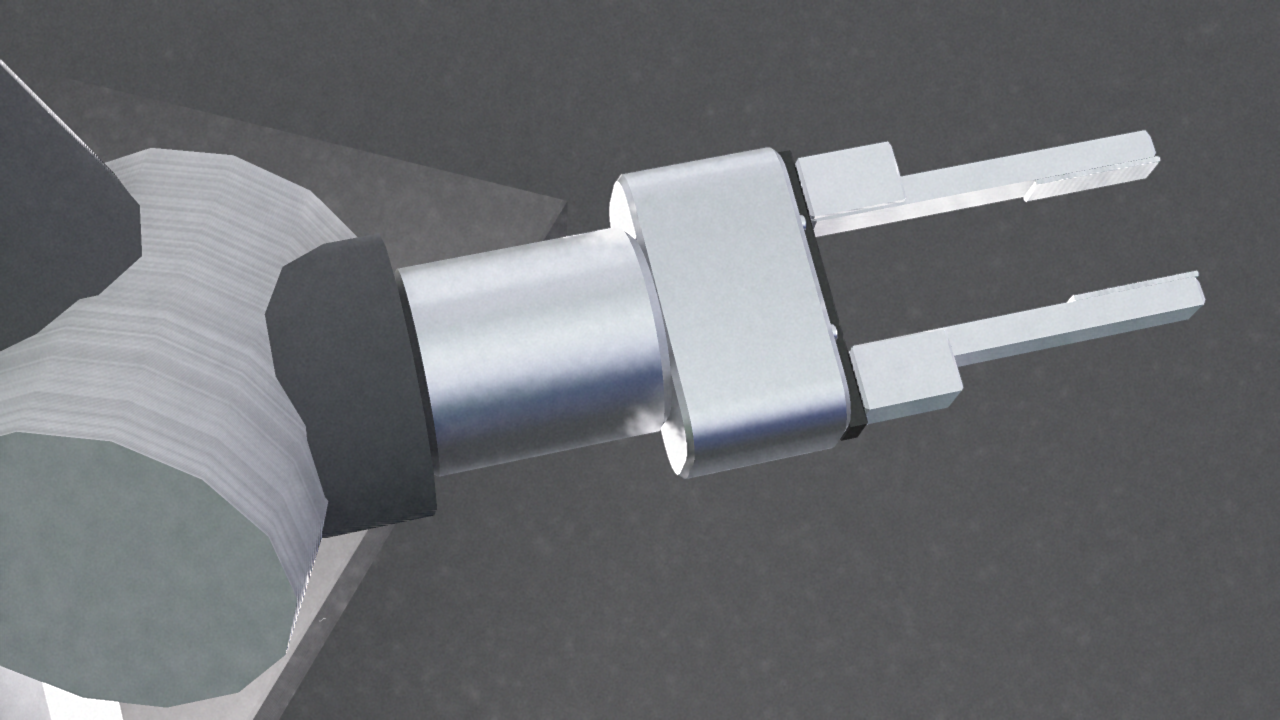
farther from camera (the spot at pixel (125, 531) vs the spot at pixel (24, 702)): spot at pixel (24, 702)
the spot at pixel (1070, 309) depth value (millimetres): 635
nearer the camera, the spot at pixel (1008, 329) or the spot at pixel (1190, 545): spot at pixel (1008, 329)
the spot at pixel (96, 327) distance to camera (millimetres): 555
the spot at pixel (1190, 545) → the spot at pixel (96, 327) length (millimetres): 1909
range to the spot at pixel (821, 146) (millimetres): 2802
